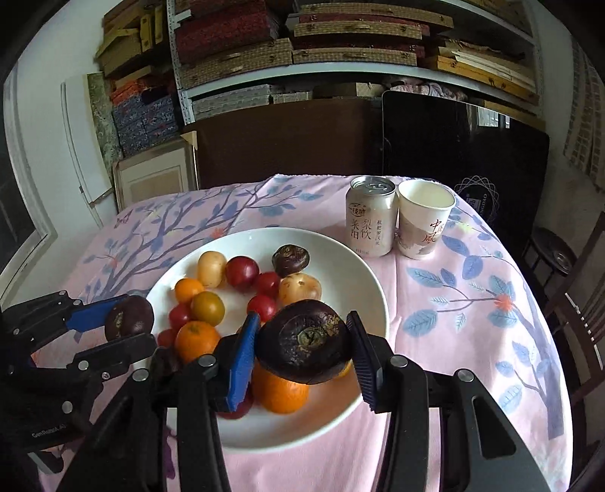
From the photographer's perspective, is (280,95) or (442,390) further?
(280,95)

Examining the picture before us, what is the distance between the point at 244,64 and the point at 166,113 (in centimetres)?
53.7

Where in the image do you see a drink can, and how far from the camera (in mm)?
[371, 215], 249 mm

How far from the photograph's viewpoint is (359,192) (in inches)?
9.76

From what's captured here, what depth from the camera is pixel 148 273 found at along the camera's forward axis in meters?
0.306

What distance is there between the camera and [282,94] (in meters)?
0.864

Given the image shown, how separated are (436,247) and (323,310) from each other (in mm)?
245

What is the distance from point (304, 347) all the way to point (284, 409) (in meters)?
0.074

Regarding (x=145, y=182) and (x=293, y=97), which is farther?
(x=145, y=182)

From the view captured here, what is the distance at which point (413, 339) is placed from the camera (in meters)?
0.196

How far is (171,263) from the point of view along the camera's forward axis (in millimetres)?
324

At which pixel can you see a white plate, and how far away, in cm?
(362, 280), 22.7 cm

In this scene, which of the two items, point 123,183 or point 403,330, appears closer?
point 403,330

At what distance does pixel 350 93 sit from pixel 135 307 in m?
1.080

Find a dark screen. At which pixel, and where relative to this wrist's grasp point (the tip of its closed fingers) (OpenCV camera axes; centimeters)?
[465, 151], offset (68.8, -49.6, 61.7)

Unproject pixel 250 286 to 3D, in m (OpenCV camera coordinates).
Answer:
(-0.059, 0.030, 0.249)

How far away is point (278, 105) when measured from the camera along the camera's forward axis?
843mm

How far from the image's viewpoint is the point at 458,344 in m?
0.178

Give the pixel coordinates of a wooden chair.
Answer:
(573, 323)

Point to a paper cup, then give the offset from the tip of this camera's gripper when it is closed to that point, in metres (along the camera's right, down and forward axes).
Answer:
(424, 217), offset (0.130, -0.081, 0.100)

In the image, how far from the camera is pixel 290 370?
3.77 inches

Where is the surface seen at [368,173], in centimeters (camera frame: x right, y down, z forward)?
(28.3, -37.7, 95.9)
